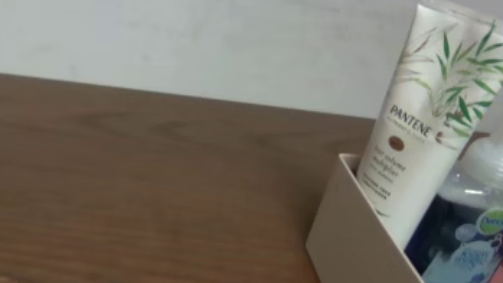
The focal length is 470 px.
Cropping away the lower part of the picture bit by bit, which of the bottle located at (x=482, y=211) or the tube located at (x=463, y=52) is the last to remain?
the tube
Which side of the frame, right or left, is free of the tube?
left
Of the two sideways gaps around the tube, is the gap to the left border the smaller one?
no
